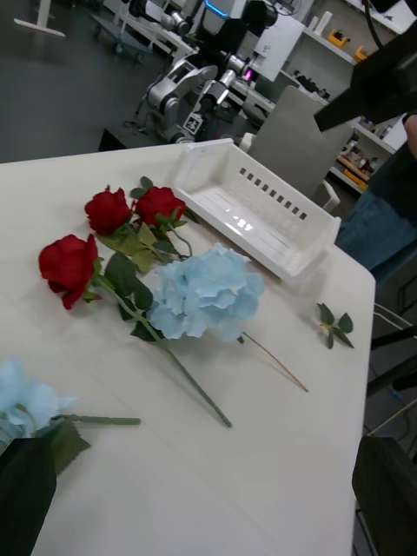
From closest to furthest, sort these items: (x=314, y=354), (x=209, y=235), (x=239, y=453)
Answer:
1. (x=239, y=453)
2. (x=314, y=354)
3. (x=209, y=235)

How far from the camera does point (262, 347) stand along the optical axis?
21.75 inches

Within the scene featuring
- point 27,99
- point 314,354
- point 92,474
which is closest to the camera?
point 92,474

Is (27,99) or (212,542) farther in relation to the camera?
(27,99)

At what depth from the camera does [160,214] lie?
579mm

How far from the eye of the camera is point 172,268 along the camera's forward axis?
1.549ft

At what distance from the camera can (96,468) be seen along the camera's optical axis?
31.5cm

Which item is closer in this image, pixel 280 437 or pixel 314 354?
pixel 280 437

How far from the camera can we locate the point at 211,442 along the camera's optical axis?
1.278ft

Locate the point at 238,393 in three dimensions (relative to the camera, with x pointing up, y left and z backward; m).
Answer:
(-0.156, -0.043, -0.459)

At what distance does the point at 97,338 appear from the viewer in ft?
1.365

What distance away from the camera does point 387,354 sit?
2.446 metres

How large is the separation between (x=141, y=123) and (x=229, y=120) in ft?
6.040

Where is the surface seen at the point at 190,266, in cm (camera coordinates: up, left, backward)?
(1.6, 2.1, -45.4)

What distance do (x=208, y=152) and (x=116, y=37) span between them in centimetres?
481.8

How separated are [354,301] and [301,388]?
0.405m

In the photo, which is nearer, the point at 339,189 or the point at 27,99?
the point at 27,99

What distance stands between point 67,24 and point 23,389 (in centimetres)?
547.8

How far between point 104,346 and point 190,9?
2329 mm

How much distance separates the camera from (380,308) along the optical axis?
9.490ft

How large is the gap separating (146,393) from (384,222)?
1.228 metres

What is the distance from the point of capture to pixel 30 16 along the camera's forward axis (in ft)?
12.249

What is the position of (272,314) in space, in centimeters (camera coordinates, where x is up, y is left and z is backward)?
(-6.6, -12.2, -63.3)
